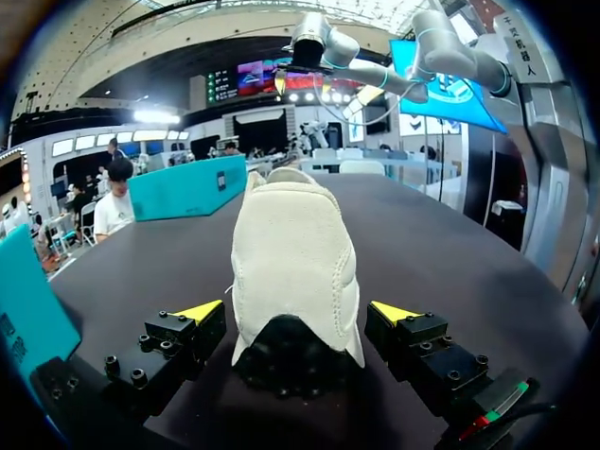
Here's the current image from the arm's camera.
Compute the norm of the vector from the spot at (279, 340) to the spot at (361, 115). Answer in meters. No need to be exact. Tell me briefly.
About 6.4 m.

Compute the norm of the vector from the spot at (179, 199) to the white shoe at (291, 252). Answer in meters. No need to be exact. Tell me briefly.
About 0.5 m.

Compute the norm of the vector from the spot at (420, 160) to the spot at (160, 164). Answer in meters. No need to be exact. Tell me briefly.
About 6.2 m.

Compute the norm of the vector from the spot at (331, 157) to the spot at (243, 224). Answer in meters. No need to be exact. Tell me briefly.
About 2.2 m.

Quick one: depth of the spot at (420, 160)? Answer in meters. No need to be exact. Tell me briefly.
Estimated at 2.0 m.

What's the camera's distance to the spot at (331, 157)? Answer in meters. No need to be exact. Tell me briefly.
Roughly 2.1 m from the viewpoint.

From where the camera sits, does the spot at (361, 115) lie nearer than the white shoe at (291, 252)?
nope

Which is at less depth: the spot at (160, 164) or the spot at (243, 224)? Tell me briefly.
The spot at (243, 224), I think.

